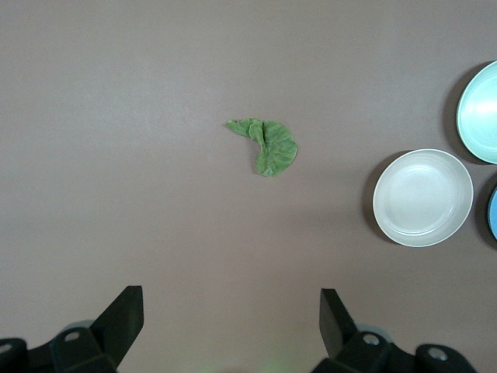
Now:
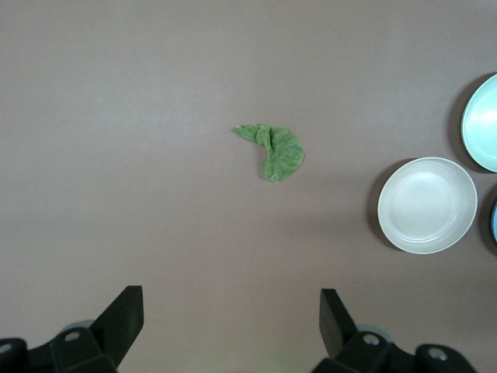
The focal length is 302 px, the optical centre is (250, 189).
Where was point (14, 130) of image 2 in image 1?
[2, 129]
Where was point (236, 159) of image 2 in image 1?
[229, 155]
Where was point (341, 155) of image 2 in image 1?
[335, 148]
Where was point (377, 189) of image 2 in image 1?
[372, 182]
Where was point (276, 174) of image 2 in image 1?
[269, 169]
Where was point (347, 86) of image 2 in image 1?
[340, 78]
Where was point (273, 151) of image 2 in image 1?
[266, 146]
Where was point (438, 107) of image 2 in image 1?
[433, 98]
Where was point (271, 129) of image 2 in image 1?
[264, 123]
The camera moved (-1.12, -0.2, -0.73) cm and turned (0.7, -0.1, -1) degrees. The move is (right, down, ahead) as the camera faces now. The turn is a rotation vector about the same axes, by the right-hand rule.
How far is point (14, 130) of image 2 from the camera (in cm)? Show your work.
Match in image 1: (2, 129)
Lens distortion: small
Corrected for the turn = (2, 129) rotated by (-0.7, 0.1, 1) degrees = (5, 129)
Shift in x = 5 - 14 = -9 px, too small to triangulate
Depth ≈ 59.8 cm
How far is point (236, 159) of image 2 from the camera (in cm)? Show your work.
Match in image 1: (229, 155)
Lens distortion: small
Corrected for the turn = (229, 155) rotated by (-0.7, 0.1, 1) degrees = (230, 158)
Shift in x = 230 - 236 = -6 px, too small to triangulate
Depth ≈ 60.6 cm
